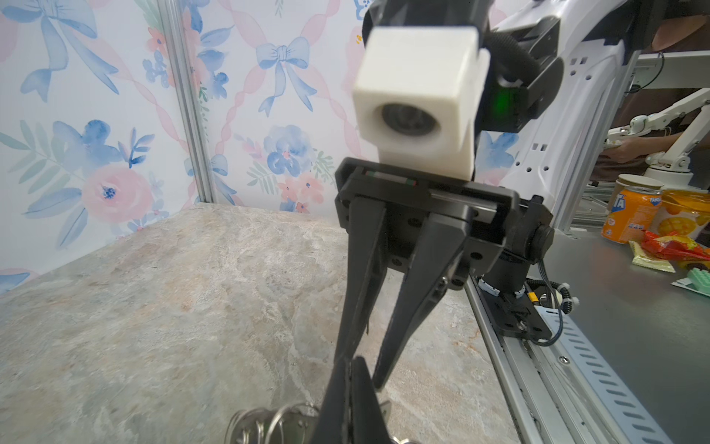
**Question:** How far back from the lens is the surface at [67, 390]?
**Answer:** 256 millimeters

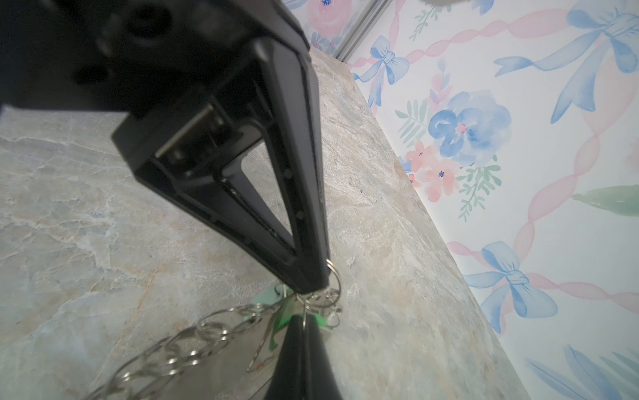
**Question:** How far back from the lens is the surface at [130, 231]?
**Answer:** 179 millimeters

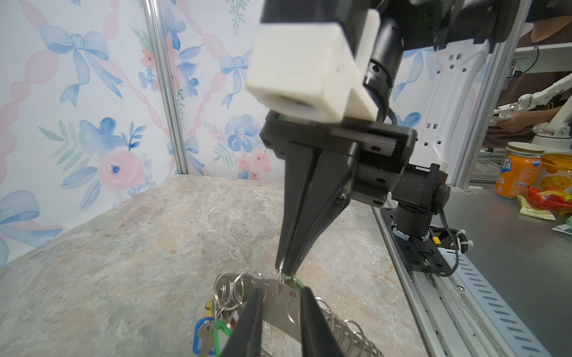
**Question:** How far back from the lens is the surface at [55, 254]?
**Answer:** 398 millimeters

